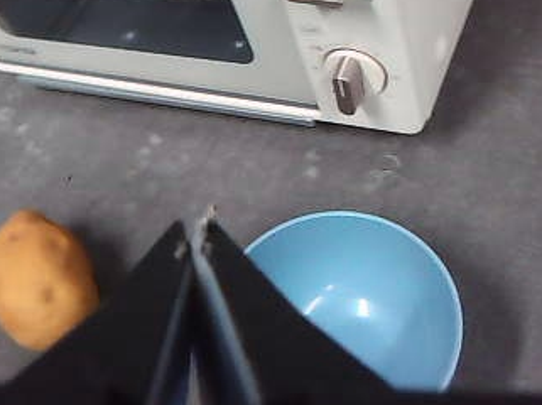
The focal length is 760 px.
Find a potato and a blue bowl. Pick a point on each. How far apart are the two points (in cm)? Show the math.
Potato: pixel (39, 277), depth ~ 43.5 cm
Blue bowl: pixel (363, 294), depth ~ 41.1 cm
Gap across the image ~ 18.0 cm
Depth gap = 43.5 - 41.1 = 2.4 cm
Total distance = sqrt(gap across the image**2 + depth gap**2) = sqrt(18.0**2 + 2.4**2) = 18.2 cm
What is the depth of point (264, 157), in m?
0.51
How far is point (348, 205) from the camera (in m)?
0.47
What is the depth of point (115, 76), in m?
0.56
